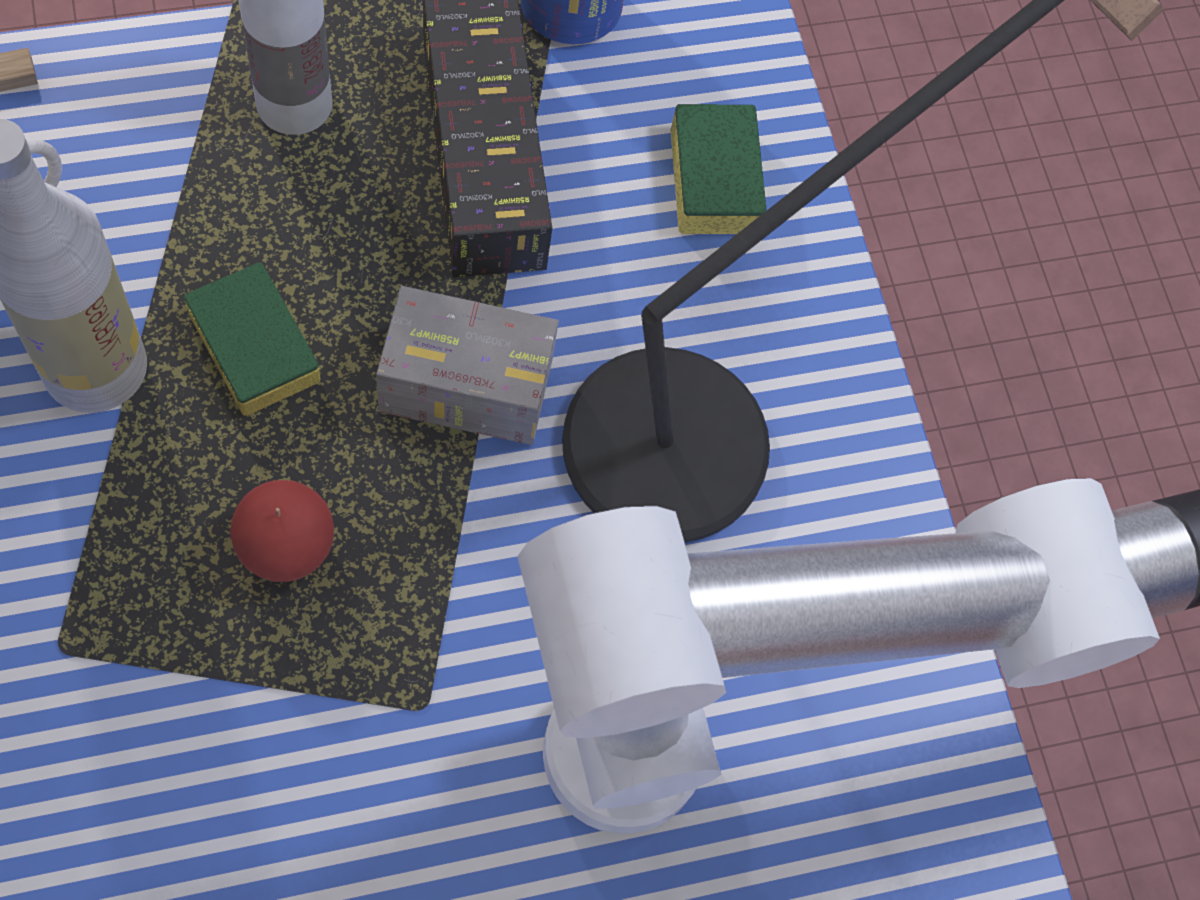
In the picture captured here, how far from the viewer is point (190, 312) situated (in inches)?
48.50

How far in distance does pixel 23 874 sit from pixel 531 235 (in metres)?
0.56

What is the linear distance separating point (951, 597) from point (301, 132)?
0.70 m

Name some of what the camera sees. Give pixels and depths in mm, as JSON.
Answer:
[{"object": "box", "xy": [466, 365], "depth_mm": 1184}, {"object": "sponge", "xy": [717, 167], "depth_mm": 1306}]

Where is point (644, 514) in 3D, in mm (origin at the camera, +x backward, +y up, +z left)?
(-812, -31, -22)

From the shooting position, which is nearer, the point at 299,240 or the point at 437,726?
the point at 437,726

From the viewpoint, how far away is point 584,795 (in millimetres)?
1112

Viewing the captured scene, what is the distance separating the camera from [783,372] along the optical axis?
1284 millimetres

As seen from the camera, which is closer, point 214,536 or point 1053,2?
point 1053,2

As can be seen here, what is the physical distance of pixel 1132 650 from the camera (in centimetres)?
90.9

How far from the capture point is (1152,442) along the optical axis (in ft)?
7.05

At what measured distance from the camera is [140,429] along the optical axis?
121.4 centimetres

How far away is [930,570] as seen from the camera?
0.86 m

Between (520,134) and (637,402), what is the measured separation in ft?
0.73

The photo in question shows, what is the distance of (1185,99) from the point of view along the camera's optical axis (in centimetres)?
235.9

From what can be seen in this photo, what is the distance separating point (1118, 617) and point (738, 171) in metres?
0.55

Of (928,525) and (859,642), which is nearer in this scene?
(859,642)

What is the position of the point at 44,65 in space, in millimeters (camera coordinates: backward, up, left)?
(-1323, 304, 439)
